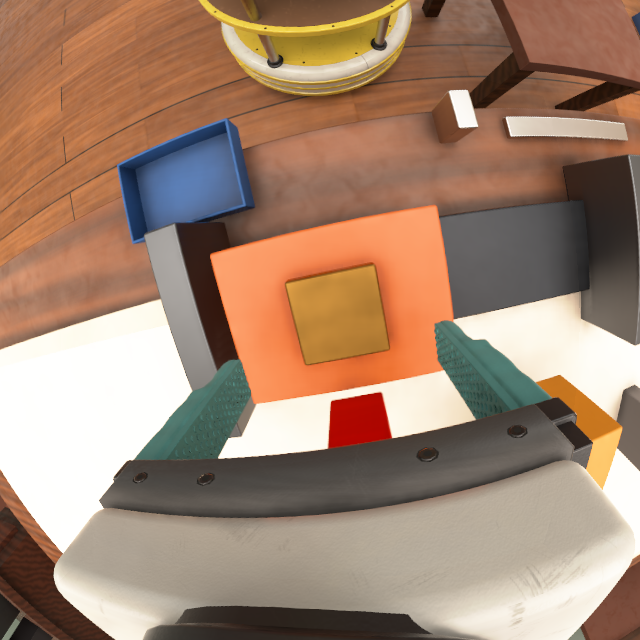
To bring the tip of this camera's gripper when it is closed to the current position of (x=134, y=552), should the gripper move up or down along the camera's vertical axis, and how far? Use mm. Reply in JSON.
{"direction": "down", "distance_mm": 21}

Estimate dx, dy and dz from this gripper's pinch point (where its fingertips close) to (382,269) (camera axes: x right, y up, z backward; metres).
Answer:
(0.031, 0.057, -0.032)

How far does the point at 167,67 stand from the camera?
35.65 inches

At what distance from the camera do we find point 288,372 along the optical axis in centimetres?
24.1

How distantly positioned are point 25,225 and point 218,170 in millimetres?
1579

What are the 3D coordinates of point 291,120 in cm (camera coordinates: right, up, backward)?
(-9.5, 66.4, -96.0)

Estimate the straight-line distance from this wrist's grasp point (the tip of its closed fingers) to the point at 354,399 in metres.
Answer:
0.07

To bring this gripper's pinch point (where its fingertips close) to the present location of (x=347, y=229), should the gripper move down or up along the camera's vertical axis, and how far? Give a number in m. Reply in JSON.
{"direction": "up", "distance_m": 0.082}

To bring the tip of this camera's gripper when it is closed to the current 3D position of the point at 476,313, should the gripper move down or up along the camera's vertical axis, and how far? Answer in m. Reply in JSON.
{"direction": "up", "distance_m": 0.030}

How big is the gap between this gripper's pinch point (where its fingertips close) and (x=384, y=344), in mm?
47

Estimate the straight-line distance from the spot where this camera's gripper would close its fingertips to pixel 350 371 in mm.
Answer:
56

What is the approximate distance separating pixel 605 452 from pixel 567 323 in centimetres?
18.6

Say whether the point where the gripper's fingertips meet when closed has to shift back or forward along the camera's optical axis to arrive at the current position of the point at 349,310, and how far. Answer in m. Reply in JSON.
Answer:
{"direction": "forward", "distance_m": 0.029}

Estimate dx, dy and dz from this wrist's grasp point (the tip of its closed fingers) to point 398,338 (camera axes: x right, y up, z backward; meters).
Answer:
(0.045, 0.010, -0.044)

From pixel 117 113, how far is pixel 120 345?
46.73 inches

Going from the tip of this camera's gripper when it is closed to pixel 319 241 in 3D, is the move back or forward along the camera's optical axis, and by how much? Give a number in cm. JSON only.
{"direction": "forward", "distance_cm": 2.9}

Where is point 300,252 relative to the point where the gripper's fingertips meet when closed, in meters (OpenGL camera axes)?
(-0.024, 0.068, -0.032)

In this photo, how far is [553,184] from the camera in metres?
0.28

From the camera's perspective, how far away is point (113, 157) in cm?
101.4

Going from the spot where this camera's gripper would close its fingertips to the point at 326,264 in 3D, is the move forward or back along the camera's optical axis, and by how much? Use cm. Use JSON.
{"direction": "forward", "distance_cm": 3.3}
